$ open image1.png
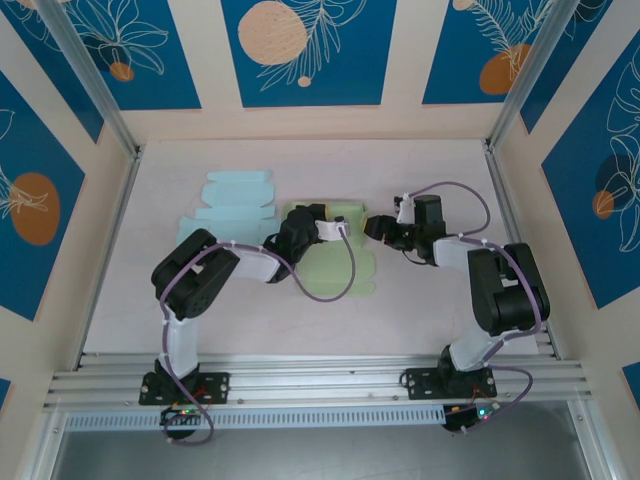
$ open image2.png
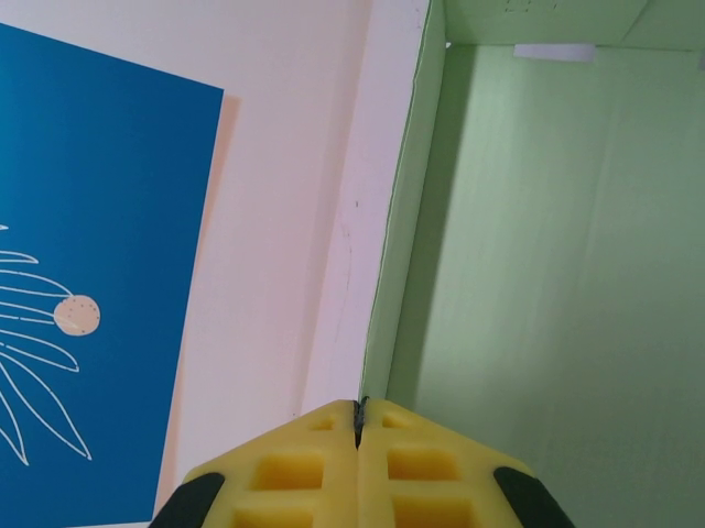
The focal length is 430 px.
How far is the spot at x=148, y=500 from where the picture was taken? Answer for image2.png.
40.8 cm

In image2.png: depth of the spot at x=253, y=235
42.9 cm

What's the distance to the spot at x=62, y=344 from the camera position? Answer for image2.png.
37.5 cm

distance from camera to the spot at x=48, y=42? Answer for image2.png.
35.9 cm

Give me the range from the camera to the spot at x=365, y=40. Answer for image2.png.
45.3 cm

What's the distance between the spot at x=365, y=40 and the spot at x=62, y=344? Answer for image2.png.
41.4 cm

